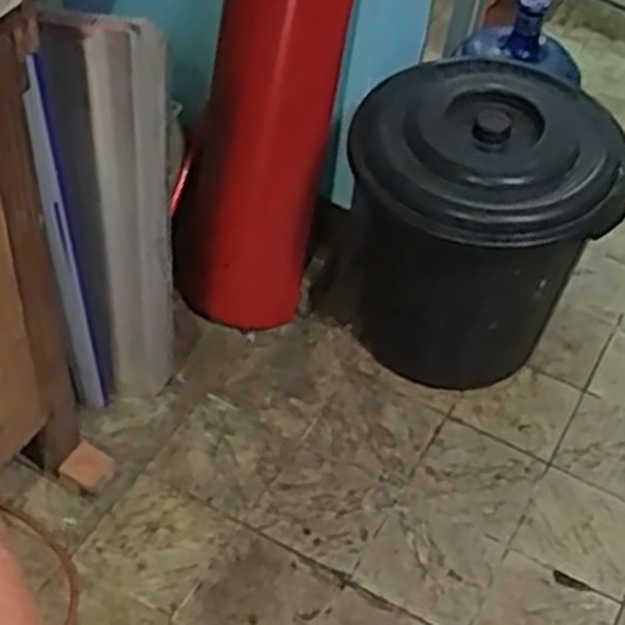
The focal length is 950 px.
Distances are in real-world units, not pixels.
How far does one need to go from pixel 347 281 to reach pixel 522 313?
0.37 metres

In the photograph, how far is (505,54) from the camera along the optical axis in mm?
1951

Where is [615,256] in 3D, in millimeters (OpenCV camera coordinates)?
(700, -128, 2245)

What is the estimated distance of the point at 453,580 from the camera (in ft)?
5.23

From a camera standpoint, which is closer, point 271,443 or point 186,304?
point 271,443

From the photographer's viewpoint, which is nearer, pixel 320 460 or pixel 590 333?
pixel 320 460

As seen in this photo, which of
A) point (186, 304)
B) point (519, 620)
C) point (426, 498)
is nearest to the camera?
point (519, 620)

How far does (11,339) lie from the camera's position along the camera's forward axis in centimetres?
129.7

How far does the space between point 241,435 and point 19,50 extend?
862mm

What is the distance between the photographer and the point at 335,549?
5.318ft

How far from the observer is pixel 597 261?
2.23 meters

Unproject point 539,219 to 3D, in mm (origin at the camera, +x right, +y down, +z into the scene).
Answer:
(350, -142, 1500)

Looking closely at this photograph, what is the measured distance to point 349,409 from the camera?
1837mm

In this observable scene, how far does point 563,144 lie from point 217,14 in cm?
65.4

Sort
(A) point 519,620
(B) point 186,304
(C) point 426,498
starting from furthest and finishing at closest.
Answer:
(B) point 186,304
(C) point 426,498
(A) point 519,620

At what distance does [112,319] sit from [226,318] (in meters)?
0.36

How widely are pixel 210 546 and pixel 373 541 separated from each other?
0.28m

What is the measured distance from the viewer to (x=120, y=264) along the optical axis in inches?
62.83

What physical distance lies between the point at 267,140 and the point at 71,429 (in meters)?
0.66

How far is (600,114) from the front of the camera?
5.488 ft

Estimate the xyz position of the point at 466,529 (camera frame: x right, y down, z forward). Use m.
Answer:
(0.271, 0.382, 1.660)

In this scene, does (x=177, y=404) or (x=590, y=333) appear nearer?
(x=177, y=404)

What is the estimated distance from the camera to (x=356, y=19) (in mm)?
1660
